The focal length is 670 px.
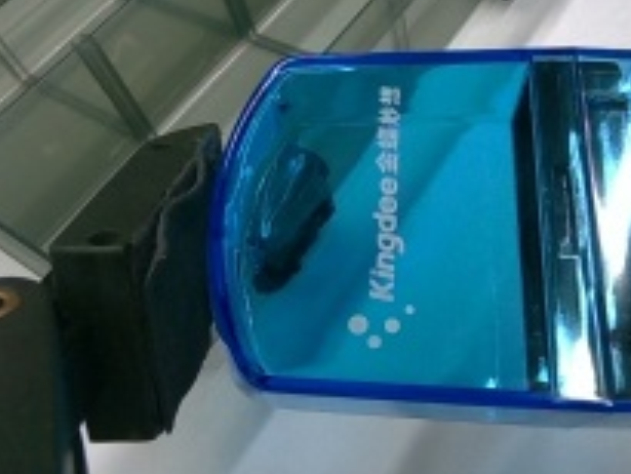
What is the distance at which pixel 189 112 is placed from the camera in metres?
0.208

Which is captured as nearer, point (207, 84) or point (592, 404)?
point (592, 404)

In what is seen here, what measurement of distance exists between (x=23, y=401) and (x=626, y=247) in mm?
70

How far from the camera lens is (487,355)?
0.081 m

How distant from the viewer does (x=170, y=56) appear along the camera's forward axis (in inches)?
7.88

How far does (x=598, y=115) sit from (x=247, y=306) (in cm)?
5.5

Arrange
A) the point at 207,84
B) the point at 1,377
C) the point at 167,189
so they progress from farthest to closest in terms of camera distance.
the point at 207,84 > the point at 167,189 > the point at 1,377

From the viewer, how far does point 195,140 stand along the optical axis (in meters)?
0.100

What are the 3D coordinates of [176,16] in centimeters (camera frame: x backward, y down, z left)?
(-19.6, -6.4, 4.0)

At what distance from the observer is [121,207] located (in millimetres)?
84

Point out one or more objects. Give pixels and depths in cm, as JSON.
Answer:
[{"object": "smoky grey compartment case", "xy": [146, 4], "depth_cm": 18.6}, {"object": "small translucent blue box", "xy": [454, 235], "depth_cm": 8.7}]

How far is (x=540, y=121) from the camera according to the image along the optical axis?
0.091m

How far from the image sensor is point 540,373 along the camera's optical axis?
3.14 inches

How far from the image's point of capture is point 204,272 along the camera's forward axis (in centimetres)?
9.2

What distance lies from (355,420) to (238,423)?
0.026 m

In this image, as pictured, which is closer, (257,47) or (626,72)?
(626,72)

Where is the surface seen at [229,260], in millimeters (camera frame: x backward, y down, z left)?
(-90, 3, 11)

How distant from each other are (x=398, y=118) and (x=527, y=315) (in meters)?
0.033
